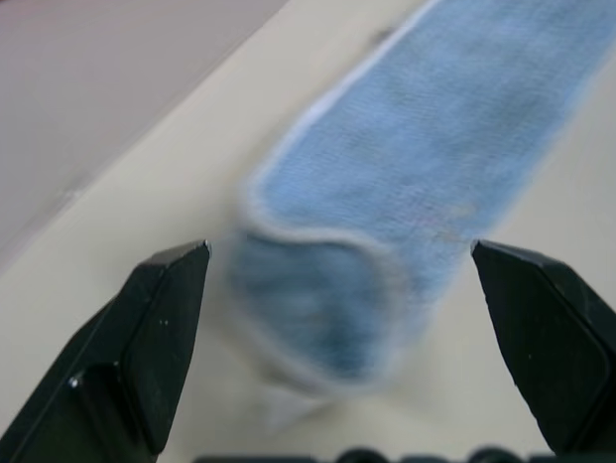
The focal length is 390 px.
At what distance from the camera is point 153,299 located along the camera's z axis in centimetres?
6.9

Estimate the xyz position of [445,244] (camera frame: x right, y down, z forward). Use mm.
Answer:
(61, 6, 172)

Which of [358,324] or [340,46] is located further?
[340,46]

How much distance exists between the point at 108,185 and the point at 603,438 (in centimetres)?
23.2

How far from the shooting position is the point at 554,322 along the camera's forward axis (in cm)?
7.1

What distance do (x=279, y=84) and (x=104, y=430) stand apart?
21.9cm

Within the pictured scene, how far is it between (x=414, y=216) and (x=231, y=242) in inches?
3.37

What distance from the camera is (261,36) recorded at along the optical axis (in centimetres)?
27.0

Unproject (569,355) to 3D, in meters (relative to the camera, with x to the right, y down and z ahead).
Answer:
(0.046, 0.022, 0.067)

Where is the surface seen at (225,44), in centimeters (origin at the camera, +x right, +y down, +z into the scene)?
(-5.7, -13.0, 27.2)

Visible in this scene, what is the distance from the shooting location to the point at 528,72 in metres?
0.221

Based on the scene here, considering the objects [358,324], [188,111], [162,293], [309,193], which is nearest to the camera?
[162,293]

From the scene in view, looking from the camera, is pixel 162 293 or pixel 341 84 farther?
pixel 341 84

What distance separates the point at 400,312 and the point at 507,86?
14.8 centimetres

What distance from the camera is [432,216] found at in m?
0.180

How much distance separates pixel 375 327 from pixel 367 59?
0.169 m

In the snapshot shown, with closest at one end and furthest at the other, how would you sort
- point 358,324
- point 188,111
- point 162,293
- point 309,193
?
point 162,293, point 358,324, point 309,193, point 188,111

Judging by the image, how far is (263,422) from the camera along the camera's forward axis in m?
0.142

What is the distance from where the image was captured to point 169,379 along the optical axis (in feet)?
0.243

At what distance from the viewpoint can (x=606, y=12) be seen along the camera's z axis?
9.55 inches

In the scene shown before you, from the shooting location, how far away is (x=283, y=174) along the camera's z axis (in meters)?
0.200

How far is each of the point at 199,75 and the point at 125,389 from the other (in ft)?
0.786

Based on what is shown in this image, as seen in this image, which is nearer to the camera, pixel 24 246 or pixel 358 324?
pixel 358 324
